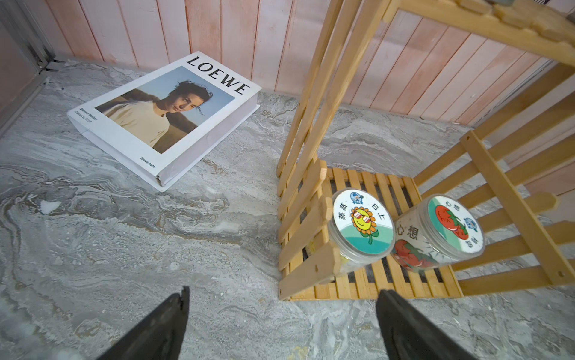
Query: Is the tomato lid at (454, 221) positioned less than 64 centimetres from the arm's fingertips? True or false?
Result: True
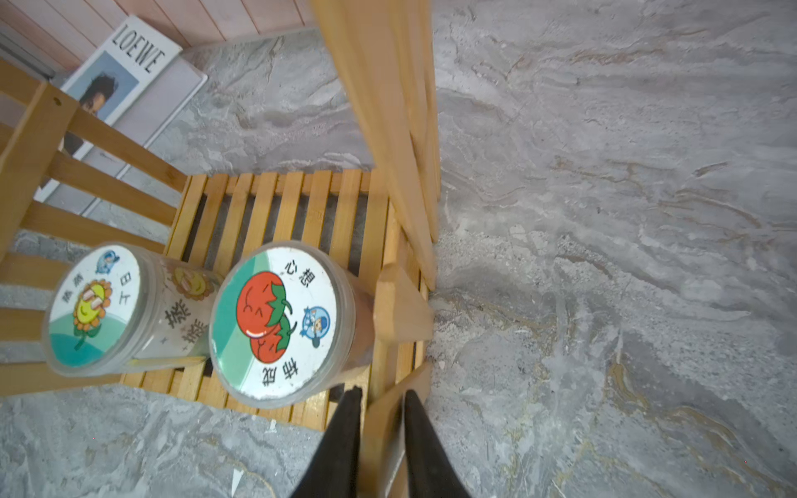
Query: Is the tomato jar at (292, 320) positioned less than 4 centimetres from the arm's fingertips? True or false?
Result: False
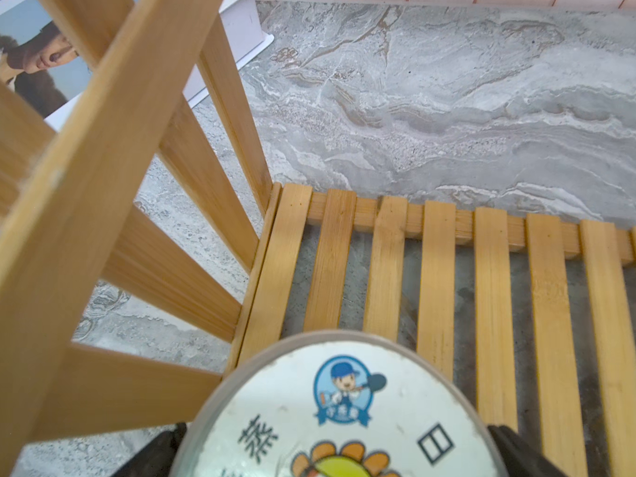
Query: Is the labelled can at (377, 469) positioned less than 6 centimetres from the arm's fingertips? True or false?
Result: True
